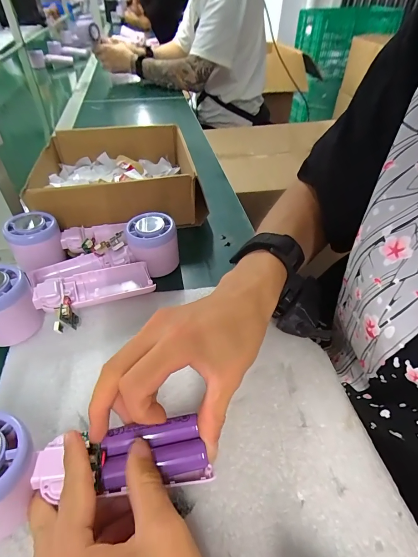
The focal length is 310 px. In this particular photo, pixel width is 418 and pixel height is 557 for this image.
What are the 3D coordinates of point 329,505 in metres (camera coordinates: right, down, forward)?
(0.077, 0.146, 0.194)

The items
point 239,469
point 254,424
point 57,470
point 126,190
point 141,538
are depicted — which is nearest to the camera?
point 141,538

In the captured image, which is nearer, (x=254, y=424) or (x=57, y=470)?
(x=57, y=470)

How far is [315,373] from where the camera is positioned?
0.262 metres

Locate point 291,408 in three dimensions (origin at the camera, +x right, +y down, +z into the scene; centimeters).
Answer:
(6.4, 10.2, 24.0)

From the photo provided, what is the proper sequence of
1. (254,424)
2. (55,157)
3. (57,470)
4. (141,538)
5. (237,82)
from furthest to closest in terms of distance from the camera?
(237,82)
(55,157)
(254,424)
(57,470)
(141,538)

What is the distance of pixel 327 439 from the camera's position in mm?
223

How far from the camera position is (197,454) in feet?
0.645

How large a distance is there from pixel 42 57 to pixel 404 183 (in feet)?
4.658

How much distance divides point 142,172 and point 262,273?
33.2cm

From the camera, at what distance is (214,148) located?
0.825 m

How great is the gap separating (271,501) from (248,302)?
131 millimetres

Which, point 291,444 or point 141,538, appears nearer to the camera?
point 141,538

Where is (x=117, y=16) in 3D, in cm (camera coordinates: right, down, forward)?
(-62.5, -175.8, 221.1)

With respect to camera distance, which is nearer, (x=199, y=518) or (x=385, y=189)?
(x=199, y=518)

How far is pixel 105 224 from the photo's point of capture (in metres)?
0.401

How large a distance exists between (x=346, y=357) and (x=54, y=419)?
256 millimetres

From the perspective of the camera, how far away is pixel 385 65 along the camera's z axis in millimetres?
238

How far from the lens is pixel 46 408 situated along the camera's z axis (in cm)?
23.8

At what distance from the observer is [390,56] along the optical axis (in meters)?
0.232

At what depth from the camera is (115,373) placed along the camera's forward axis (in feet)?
0.630

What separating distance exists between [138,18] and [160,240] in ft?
8.560

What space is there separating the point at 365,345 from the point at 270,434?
0.318 ft
